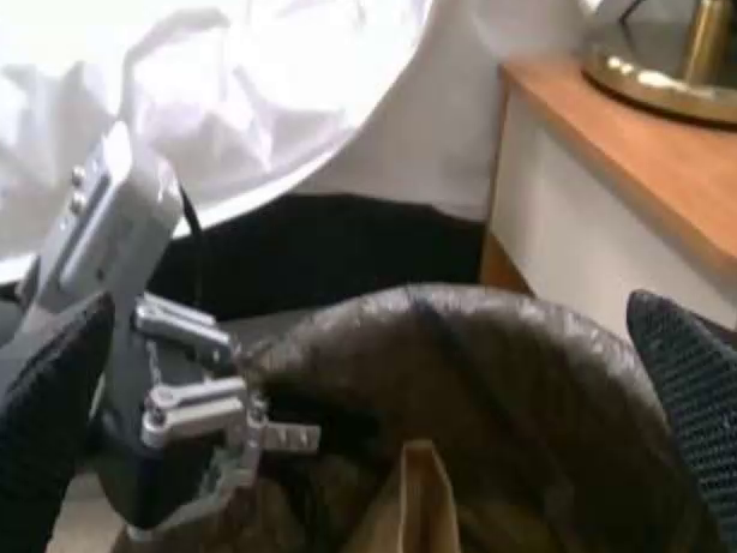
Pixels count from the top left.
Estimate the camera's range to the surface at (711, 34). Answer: About 23.3 in.
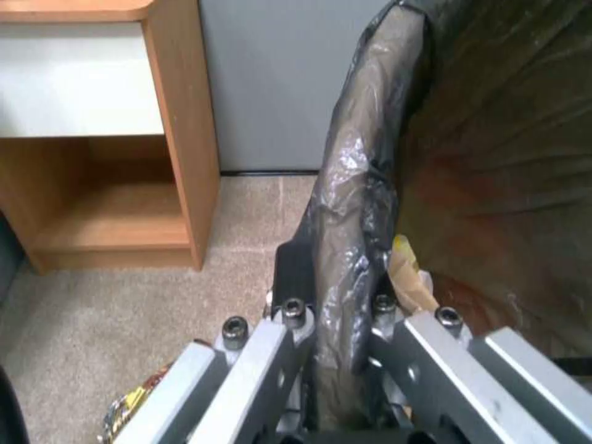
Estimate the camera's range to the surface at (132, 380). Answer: About 22.2 in.
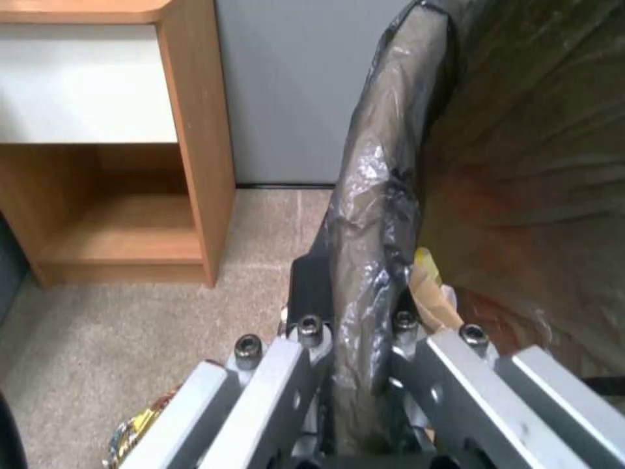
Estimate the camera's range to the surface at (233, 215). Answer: About 35.0 in.
